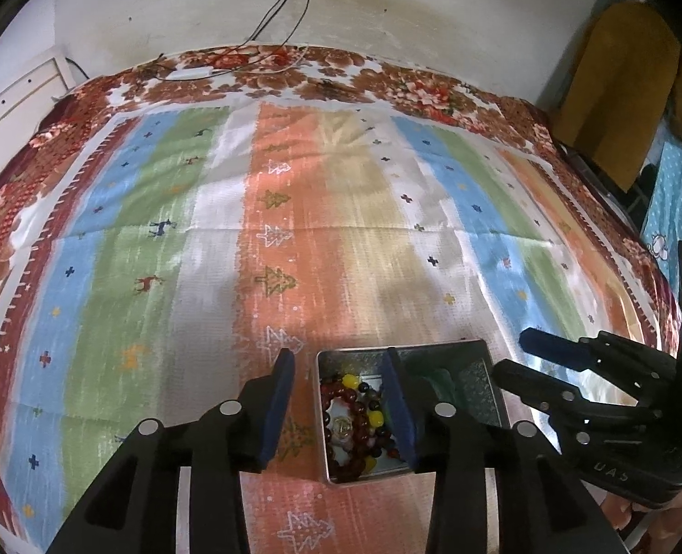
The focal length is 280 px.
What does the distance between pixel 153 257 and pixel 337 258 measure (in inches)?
8.36

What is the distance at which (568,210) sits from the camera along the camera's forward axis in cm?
60.0

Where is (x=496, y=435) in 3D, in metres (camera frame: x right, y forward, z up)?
(0.045, 0.063, -0.045)

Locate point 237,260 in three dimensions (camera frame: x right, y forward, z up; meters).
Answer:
(-0.111, 0.289, 0.019)

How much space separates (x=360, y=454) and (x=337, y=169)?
388 mm

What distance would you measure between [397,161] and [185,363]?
1.481 ft

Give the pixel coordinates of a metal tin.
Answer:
[332, 479]

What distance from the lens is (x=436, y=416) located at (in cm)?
7.2

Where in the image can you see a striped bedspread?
(223, 242)

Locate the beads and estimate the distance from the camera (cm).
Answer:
[355, 426], 20.9 cm

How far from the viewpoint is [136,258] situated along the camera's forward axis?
0.850 ft

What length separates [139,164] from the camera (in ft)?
1.176

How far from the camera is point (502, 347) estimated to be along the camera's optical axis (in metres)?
0.276

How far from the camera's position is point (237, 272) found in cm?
28.0

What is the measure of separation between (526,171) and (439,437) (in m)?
0.871

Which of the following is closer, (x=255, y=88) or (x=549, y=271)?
(x=549, y=271)

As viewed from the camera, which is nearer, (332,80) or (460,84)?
(332,80)

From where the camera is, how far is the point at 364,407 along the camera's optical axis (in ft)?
0.716

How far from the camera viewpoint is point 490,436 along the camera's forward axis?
6.3cm

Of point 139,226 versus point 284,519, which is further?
point 139,226
